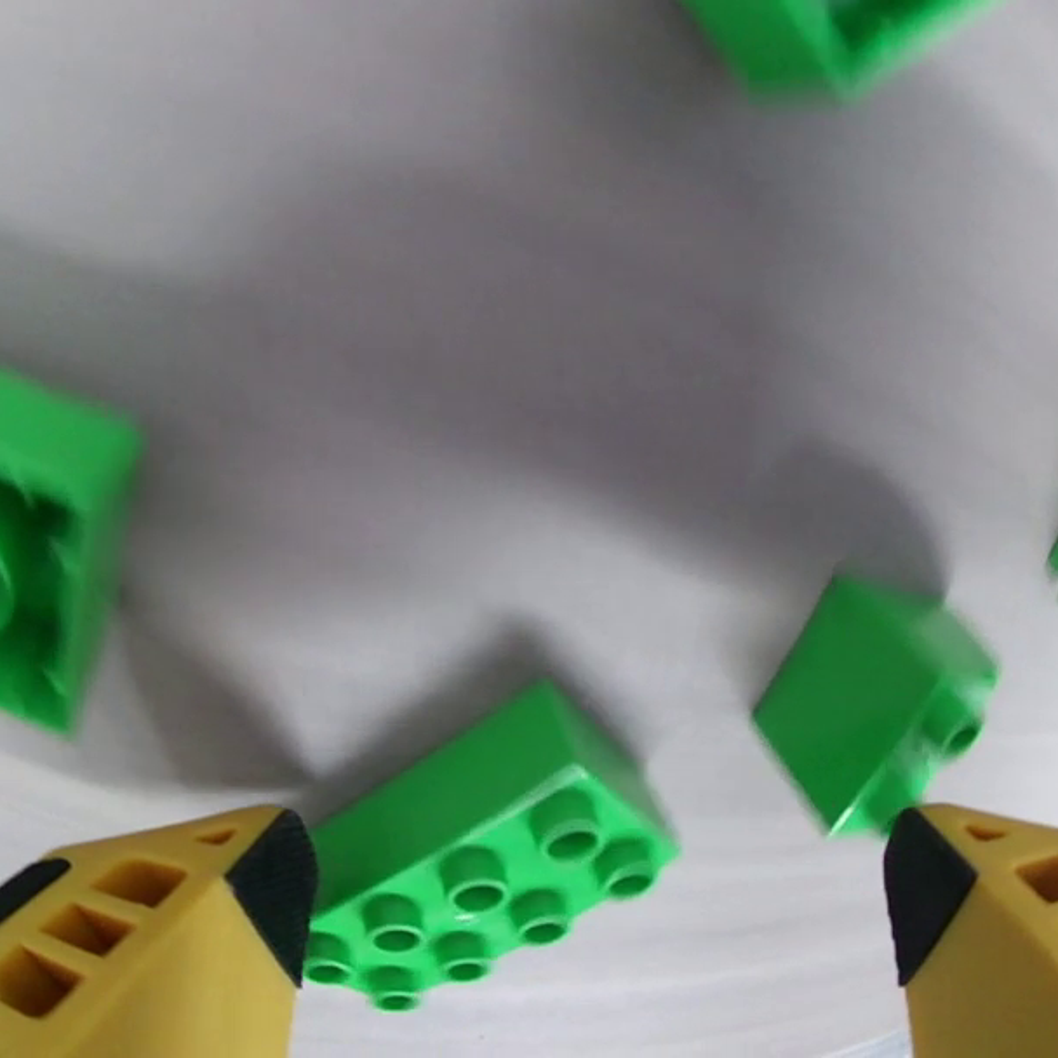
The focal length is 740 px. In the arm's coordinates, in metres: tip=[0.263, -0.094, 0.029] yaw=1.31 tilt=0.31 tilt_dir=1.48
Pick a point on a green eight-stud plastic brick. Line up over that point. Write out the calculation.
Green eight-stud plastic brick: pixel (495, 844)
Where the gripper would land: (584, 860)
Offset right in the image ≈ -0.013 m
Offset up in the image ≈ 0.005 m
Image right, in the arm's axes = (cos(yaw), sin(yaw)) = (cos(1.31), sin(1.31)) = (0.258, 0.966)
Image up, in the arm's axes = (-sin(yaw), cos(yaw)) = (-0.966, 0.258)
Move = offset right × image right + offset up × image up = -0.013 × (0.258, 0.966) + 0.005 × (-0.966, 0.258) = (-0.008, -0.011) m
Target = tip + move = (0.263, -0.094) + (-0.008, -0.011) = (0.255, -0.105) m
Length of the move = √((-0.008)² + (-0.011)²) = 0.014 m
Lined up already (within 0.02 m)? 0.014 < 0.02, so yes
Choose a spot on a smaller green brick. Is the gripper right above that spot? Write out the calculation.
Smaller green brick: pixel (869, 714)
Where the gripper would land: (584, 860)
Offset right in the image ≈ 0.045 m
Offset up in the image ≈ 0.014 m
Image right, in the arm's axes = (cos(yaw), sin(yaw)) = (cos(1.31), sin(1.31)) = (0.258, 0.966)
Image up, in the arm's axes = (-sin(yaw), cos(yaw)) = (-0.966, 0.258)
Move = offset right × image right + offset up × image up = 0.045 × (0.258, 0.966) + 0.014 × (-0.966, 0.258) = (-0.002, 0.047) m
Target = tip + move = (0.263, -0.094) + (-0.002, 0.047) = (0.261, -0.047) m
Length of the move = √((-0.002)² + 0.047²) = 0.047 m
Lined up (within 0.02 m)? 0.047 ≥ 0.02, so no
